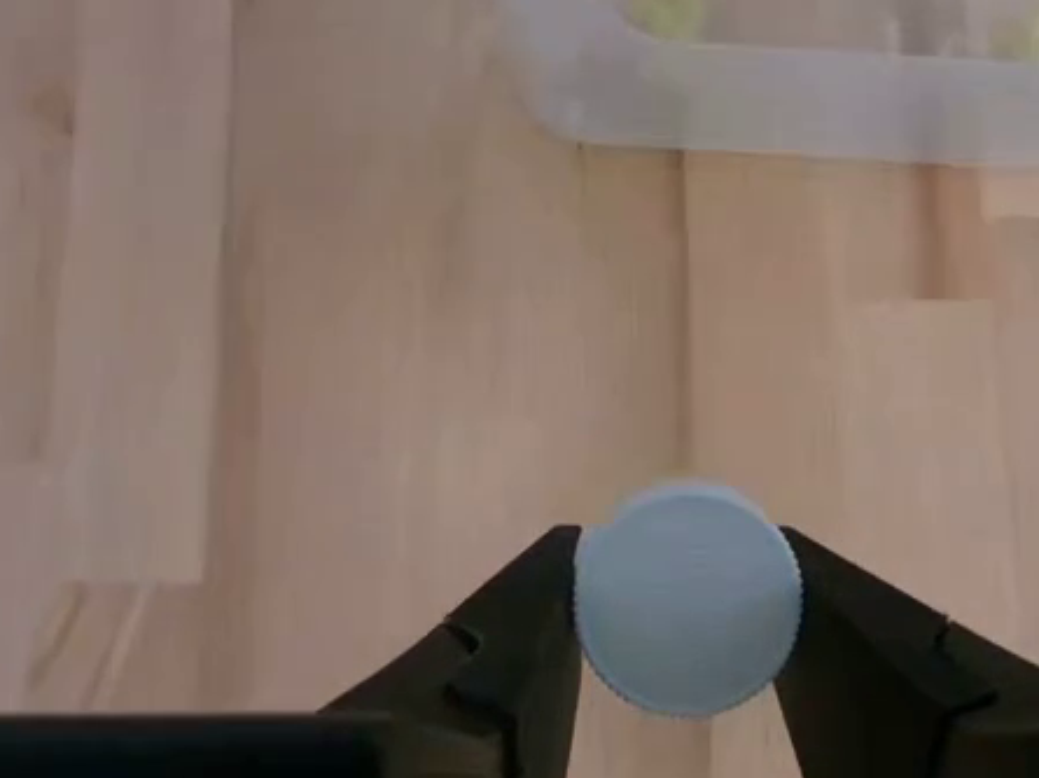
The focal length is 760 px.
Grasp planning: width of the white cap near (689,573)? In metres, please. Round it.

0.03 metres.

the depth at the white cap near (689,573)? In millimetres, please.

85 millimetres.

